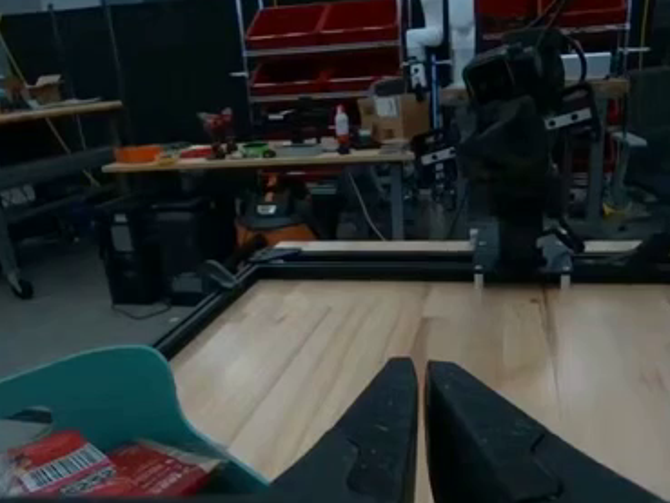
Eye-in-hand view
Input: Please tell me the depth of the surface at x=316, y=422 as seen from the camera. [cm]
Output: 47.4
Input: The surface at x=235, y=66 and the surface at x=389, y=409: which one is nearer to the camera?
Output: surface at x=389, y=409
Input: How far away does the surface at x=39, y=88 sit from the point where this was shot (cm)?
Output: 386.9
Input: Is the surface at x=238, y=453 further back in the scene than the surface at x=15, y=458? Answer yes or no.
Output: yes
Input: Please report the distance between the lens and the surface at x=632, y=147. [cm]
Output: 317.7
